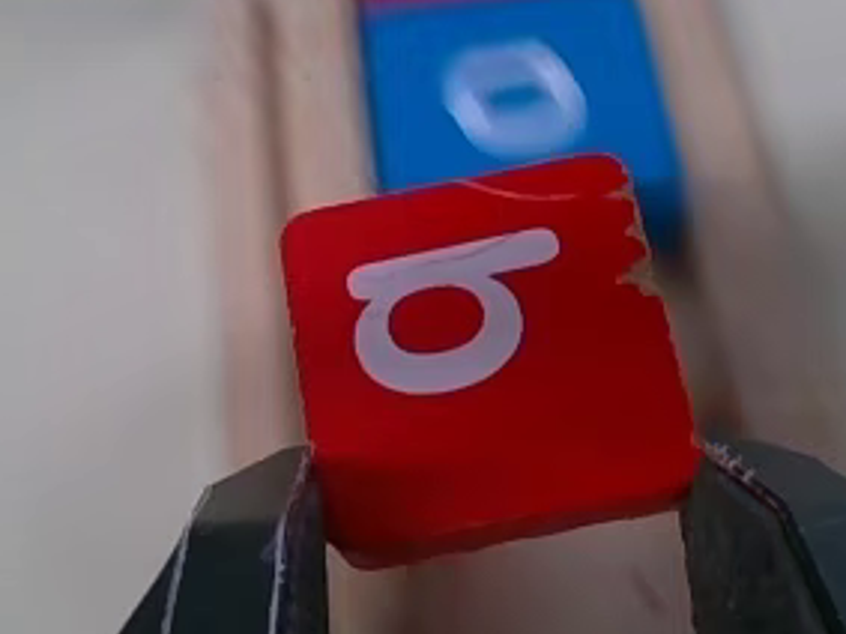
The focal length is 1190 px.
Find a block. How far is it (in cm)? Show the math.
Pixel: (482, 339)
Opposite edges: (303, 396), (663, 323)
Apparent size = √((663 - 303)² + (396 - 323)²) = 367 px
Physical size ≈ 3.2 cm
Distance from the camera = focal length · physical size / apparent size = 1190 · 3.2 / 367 = 10.4 cm
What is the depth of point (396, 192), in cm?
11.4
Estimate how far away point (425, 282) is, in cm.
10.6
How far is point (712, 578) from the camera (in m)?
0.090
